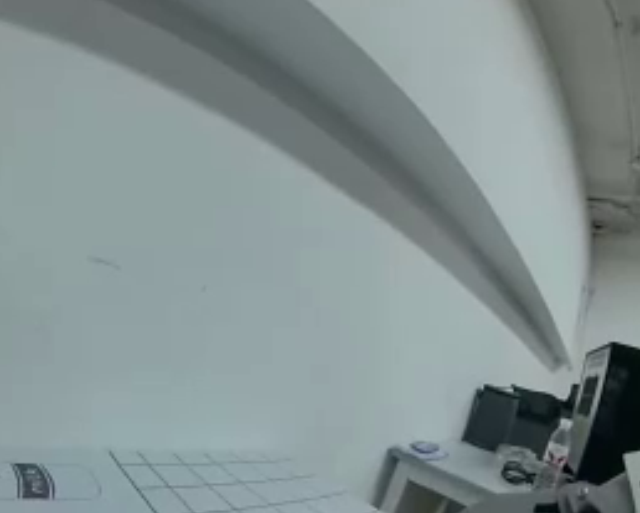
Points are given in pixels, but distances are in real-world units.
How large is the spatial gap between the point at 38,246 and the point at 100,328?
0.141 meters

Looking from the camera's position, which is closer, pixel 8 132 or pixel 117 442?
pixel 8 132

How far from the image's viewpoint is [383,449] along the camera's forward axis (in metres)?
1.090

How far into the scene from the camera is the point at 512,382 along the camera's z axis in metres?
2.353

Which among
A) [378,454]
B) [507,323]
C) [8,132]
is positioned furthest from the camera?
[507,323]

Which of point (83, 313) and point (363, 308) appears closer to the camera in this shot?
point (83, 313)

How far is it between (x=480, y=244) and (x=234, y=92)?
116.4cm

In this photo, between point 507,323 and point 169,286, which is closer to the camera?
point 169,286

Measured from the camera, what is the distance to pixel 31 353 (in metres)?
0.363

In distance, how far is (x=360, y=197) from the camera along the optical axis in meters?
0.916

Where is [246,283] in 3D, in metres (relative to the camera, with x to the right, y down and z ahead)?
(-0.123, 0.045, 0.650)

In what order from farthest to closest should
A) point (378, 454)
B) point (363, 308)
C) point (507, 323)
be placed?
point (507, 323) > point (378, 454) > point (363, 308)

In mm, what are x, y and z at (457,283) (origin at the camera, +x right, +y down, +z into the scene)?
(487, 83, 1410)

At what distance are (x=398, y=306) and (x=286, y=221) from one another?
1.581ft

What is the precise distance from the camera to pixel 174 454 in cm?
50.5

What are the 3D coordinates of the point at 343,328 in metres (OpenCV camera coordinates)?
(0.057, 0.160, 0.876)

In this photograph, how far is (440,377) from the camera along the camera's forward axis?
1364 mm

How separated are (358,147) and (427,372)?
76.6cm

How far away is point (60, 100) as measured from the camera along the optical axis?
0.412 meters

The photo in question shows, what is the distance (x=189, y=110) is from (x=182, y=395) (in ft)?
1.498

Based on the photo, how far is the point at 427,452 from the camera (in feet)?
3.837

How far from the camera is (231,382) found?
2.050ft

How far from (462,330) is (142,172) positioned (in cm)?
133.2
